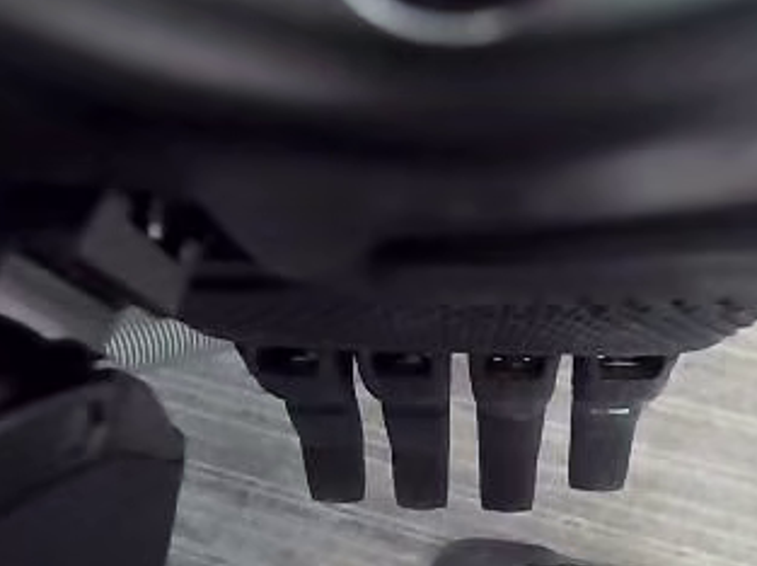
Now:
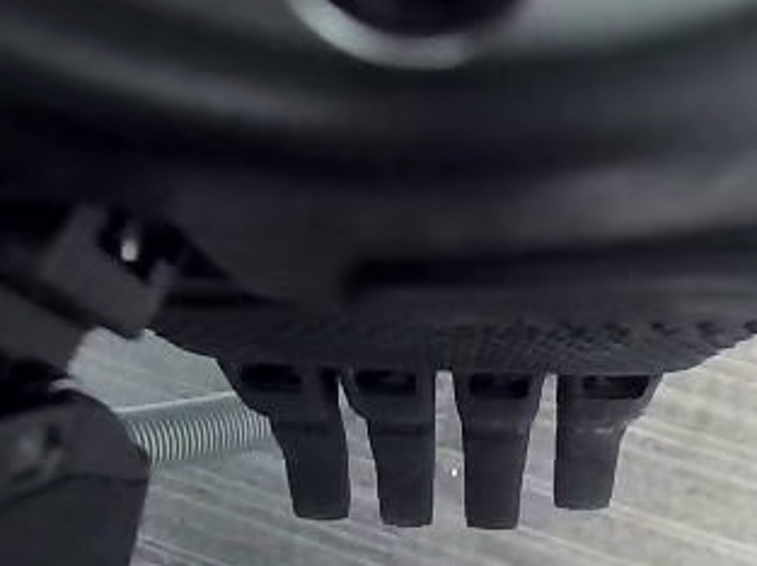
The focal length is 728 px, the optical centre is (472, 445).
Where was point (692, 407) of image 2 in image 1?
hidden
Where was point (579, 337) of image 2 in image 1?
on the gripper
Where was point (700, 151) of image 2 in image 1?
on the gripper
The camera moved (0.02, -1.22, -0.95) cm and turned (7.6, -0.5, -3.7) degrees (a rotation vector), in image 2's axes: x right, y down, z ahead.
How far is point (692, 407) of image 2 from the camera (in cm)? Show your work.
Same point in image 1: hidden, so can't triangulate
Estimated depth ~ 62.7 cm
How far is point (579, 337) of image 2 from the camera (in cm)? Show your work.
Same point in image 1: it moves with the camera, so can't triangulate
Estimated depth ~ 8.3 cm
